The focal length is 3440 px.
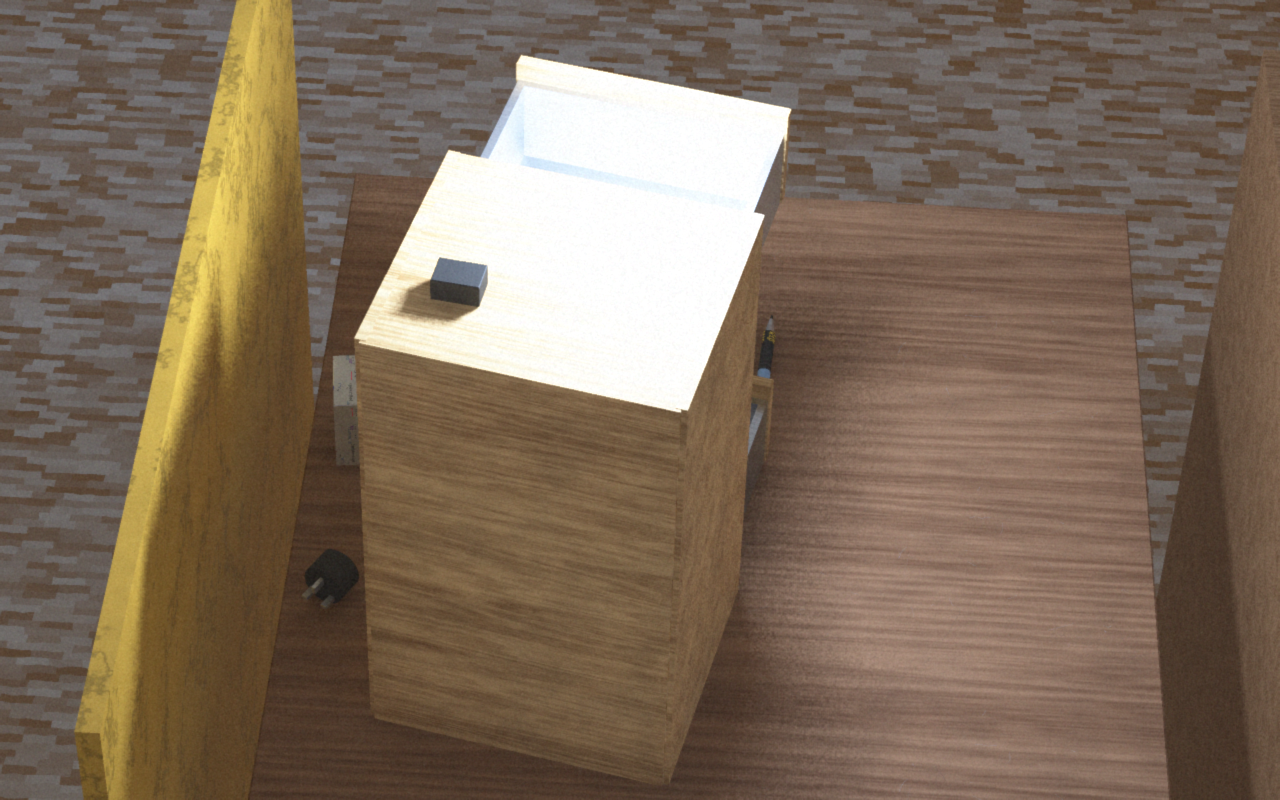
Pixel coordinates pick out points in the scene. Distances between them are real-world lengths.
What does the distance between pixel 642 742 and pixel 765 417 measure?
418 millimetres

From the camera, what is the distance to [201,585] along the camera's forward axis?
3194 mm

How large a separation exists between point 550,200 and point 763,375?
1.919 ft

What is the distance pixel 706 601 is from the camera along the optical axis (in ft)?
10.331

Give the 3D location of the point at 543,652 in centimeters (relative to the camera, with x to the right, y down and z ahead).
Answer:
(-8.6, 22.6, 307.7)

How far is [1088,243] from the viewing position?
371.3cm

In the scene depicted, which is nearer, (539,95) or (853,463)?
(539,95)

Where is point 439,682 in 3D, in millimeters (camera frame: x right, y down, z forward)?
(-183, 259, 3146)

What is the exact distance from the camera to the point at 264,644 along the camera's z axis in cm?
368.9

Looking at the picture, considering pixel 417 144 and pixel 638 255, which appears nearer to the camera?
pixel 638 255

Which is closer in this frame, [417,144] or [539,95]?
[539,95]

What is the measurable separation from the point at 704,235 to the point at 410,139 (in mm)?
2280

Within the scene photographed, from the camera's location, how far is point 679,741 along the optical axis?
3.169 metres

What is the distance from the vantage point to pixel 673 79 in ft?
17.481

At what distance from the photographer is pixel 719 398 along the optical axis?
9.753 feet

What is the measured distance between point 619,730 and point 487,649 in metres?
0.143

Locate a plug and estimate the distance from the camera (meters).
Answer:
(330, 577), 3.281 meters

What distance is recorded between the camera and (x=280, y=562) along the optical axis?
149.24 inches
